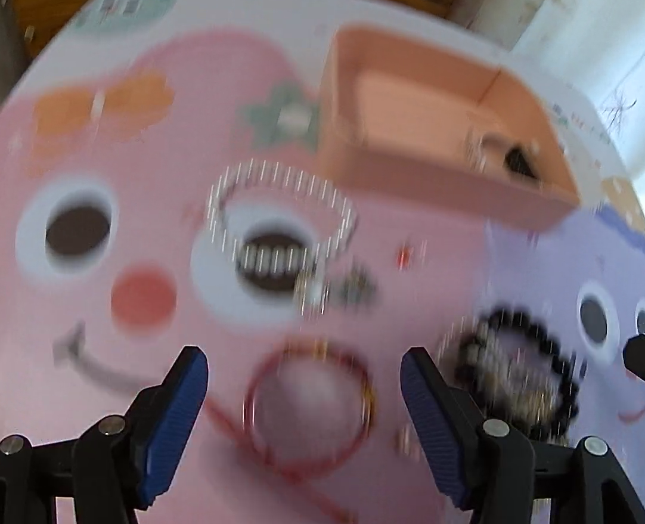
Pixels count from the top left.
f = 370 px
sensor-to-point (212, 414) distance:
0.149 m
d(point (212, 414), point (480, 32)):
0.780 m
point (323, 135) camera distance:
0.200 m
point (480, 32) z-depth:
0.585 m
point (27, 124) camera range:
0.182 m
estimated 3D distance, point (323, 135) to point (141, 140):
0.111 m
further back: point (201, 282) or point (29, 62):
point (29, 62)
